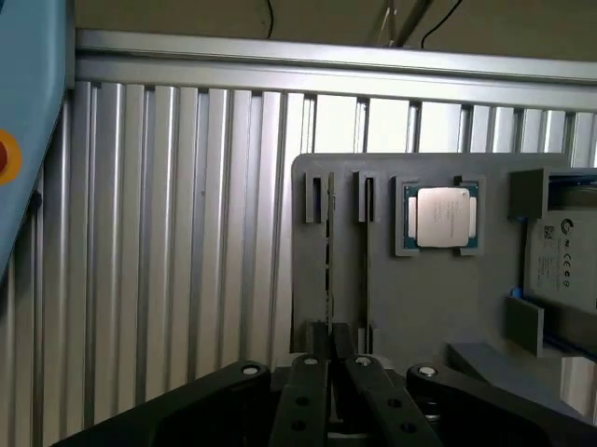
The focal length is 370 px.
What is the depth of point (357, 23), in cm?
108.3
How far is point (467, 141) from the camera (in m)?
0.279
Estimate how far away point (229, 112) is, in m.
0.275
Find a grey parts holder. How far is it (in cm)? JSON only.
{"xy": [432, 298], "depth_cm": 27.4}
